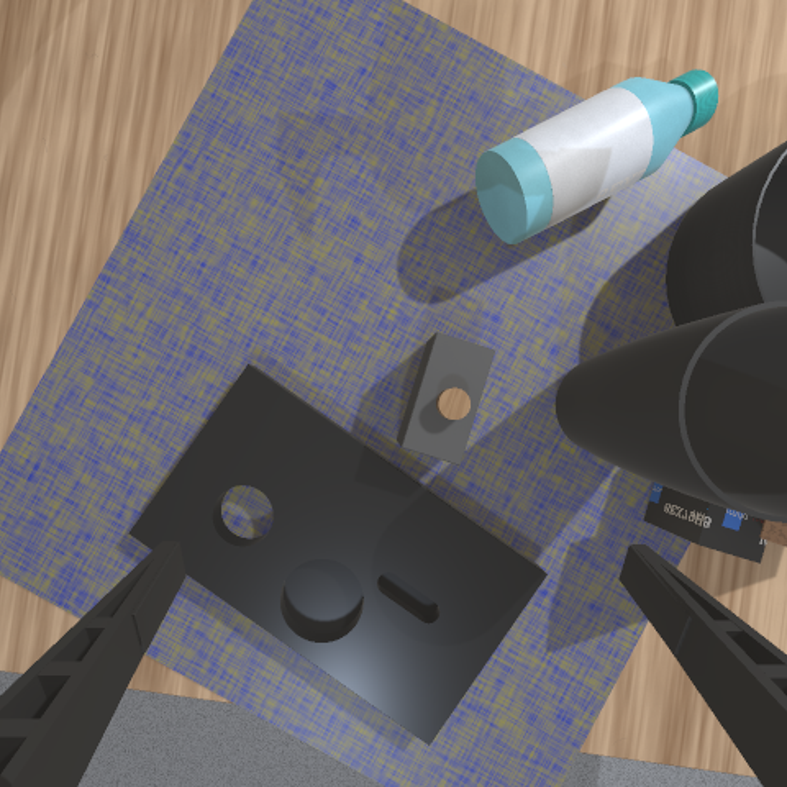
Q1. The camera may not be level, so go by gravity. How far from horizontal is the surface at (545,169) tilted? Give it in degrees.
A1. 9°

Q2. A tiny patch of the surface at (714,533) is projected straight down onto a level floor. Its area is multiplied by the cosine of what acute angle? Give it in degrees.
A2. 0°

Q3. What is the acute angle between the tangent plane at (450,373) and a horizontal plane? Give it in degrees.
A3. 0°

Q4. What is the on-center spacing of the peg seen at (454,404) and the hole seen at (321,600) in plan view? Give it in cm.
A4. 13.4 centimetres

